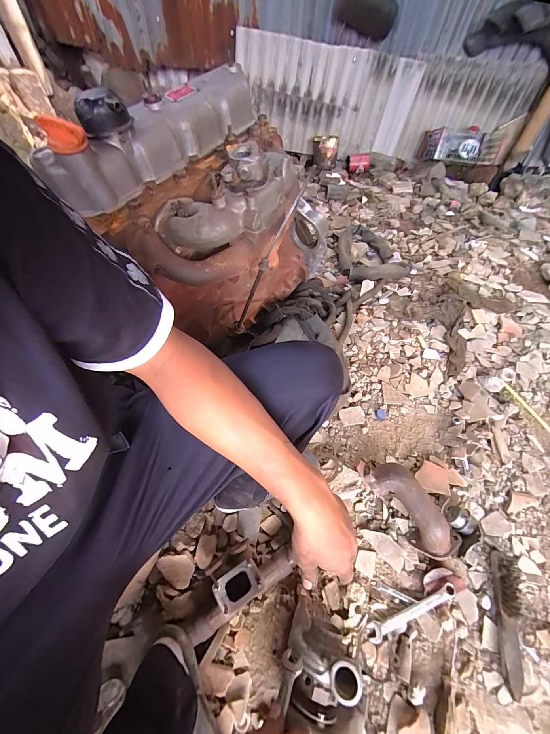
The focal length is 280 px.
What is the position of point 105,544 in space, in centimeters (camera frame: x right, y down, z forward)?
(-18.8, 19.7, 31.2)

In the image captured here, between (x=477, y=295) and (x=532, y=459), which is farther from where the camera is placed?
(x=477, y=295)

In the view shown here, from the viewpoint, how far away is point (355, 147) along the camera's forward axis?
1812 mm

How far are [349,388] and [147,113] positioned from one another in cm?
81.1

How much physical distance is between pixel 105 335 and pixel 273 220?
1.374 feet

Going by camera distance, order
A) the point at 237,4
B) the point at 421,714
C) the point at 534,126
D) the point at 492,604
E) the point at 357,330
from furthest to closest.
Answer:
the point at 534,126
the point at 237,4
the point at 357,330
the point at 492,604
the point at 421,714

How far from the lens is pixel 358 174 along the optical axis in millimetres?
1791

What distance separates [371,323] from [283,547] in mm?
818

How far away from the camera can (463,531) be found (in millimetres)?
650

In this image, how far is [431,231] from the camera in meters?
1.463

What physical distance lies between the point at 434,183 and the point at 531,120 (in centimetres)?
55.0

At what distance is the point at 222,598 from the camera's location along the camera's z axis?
555 millimetres

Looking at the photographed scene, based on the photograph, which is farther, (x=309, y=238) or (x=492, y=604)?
(x=309, y=238)

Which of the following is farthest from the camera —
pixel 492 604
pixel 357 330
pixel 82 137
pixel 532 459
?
pixel 357 330

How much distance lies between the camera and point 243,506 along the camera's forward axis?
0.626m

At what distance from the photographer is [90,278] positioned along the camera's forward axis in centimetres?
20.7

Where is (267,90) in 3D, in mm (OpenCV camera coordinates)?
(-40, -1441, 1464)

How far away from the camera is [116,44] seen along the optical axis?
133.3cm

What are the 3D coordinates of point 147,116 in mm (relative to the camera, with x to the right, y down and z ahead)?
(-219, -431, 485)

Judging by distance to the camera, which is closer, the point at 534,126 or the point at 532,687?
the point at 532,687

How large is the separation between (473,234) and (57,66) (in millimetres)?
2177

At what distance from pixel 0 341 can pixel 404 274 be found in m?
1.329

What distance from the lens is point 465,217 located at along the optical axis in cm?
148.5
